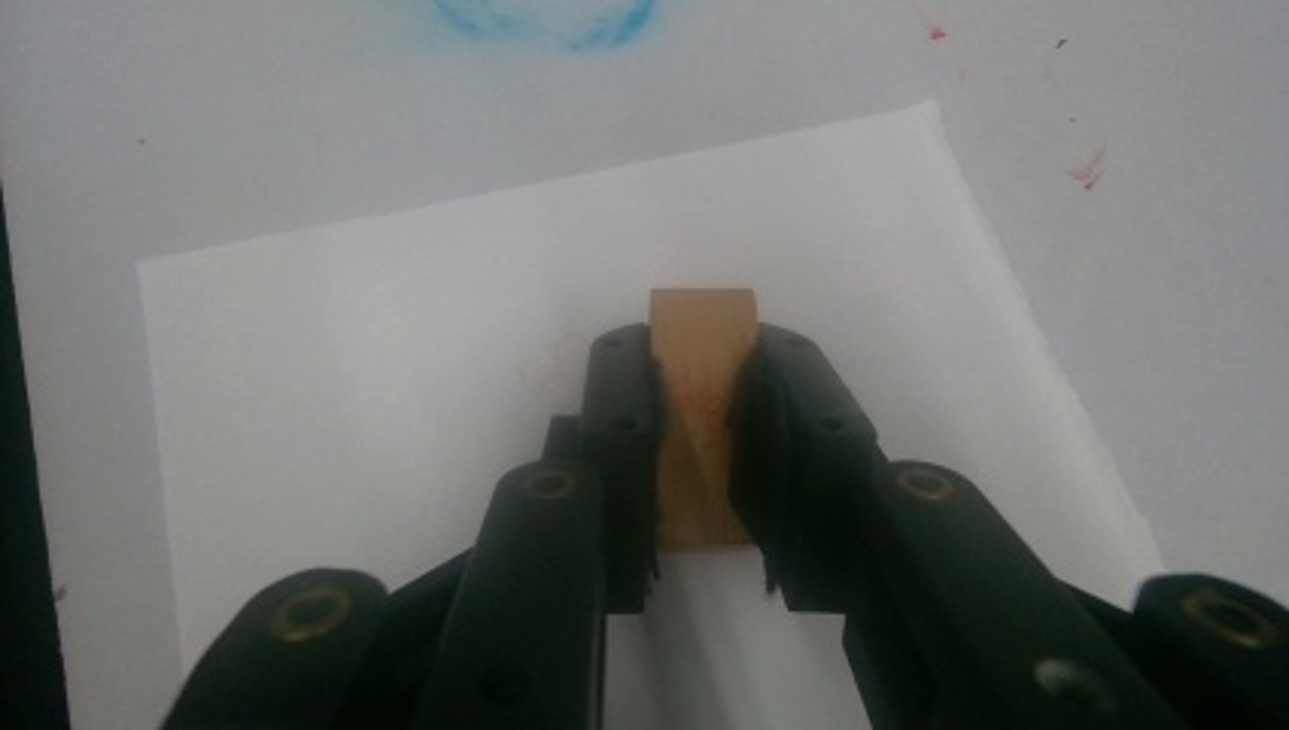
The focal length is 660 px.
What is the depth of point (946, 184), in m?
0.131
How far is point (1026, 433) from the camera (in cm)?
11.6
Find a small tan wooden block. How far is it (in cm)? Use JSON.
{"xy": [700, 317], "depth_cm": 9.5}
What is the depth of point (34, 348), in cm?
10.7
